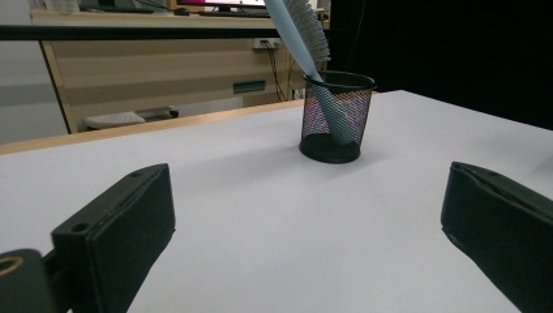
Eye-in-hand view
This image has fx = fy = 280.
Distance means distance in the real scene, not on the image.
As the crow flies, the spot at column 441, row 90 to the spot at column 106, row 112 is 1.61 metres.
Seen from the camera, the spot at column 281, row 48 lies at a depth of 1.64 metres.
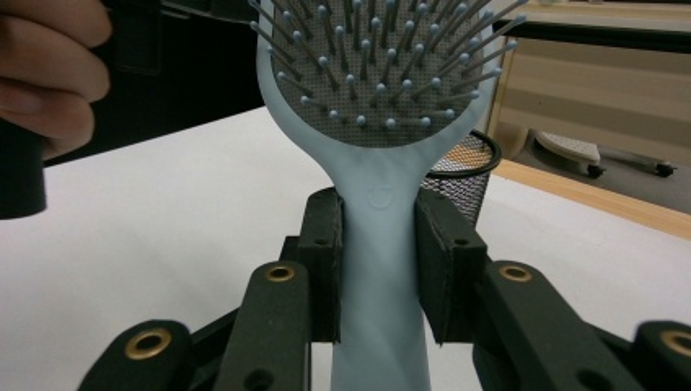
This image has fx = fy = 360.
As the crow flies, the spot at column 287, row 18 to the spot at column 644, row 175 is 2.13 metres.
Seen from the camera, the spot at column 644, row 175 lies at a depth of 1.66 metres.
